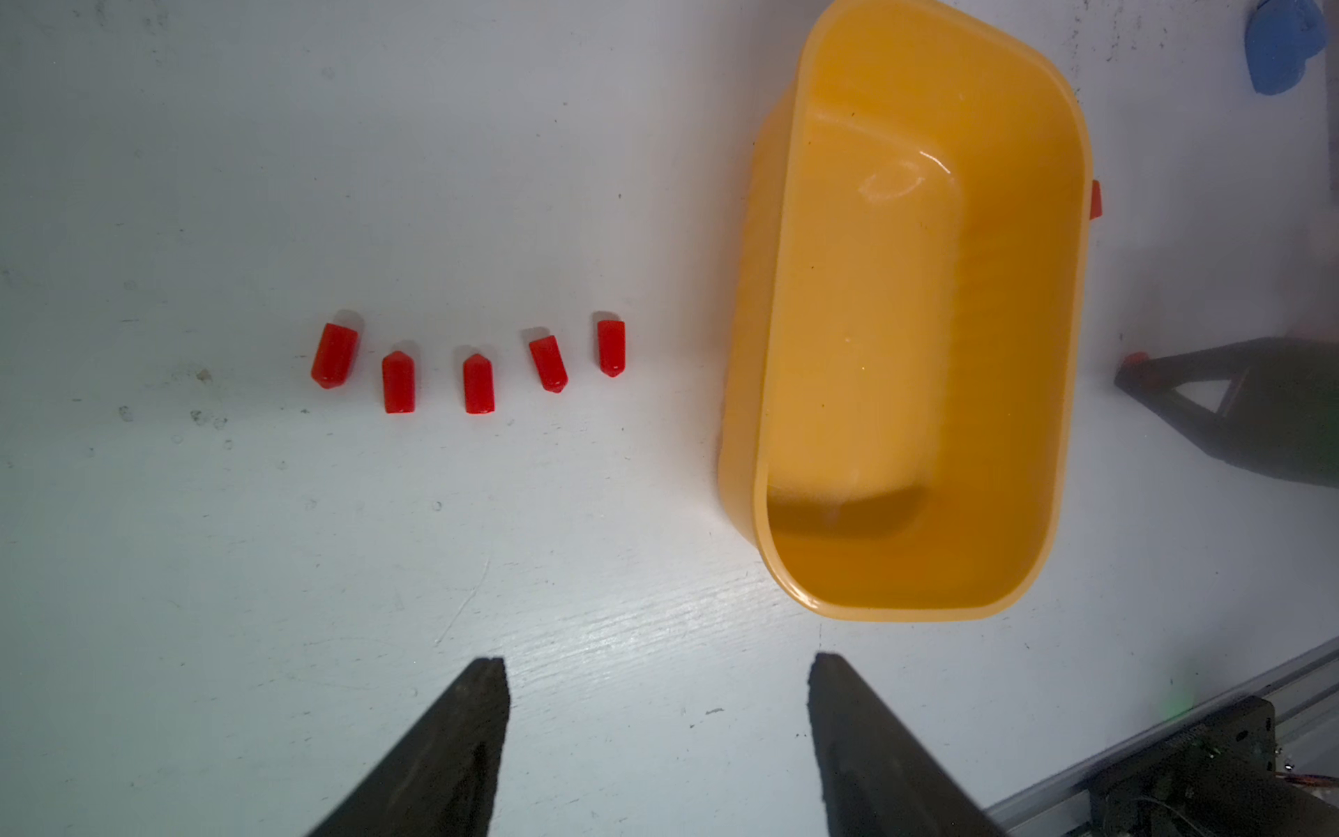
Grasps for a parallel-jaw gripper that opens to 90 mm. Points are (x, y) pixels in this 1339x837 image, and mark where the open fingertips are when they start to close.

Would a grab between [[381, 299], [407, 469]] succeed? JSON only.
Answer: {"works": true}

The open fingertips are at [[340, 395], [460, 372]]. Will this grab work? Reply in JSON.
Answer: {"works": false, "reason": "blocked"}

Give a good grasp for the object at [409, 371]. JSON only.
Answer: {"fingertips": [[388, 313], [413, 454]]}

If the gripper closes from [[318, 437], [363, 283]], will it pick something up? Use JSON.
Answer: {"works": true}

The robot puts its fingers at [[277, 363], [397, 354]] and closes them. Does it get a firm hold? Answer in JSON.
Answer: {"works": false, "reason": "blocked"}

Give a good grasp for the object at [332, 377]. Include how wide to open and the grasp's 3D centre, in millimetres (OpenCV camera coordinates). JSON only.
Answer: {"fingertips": [[318, 421], [357, 297]], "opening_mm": 50, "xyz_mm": [-132, -21, 191]}

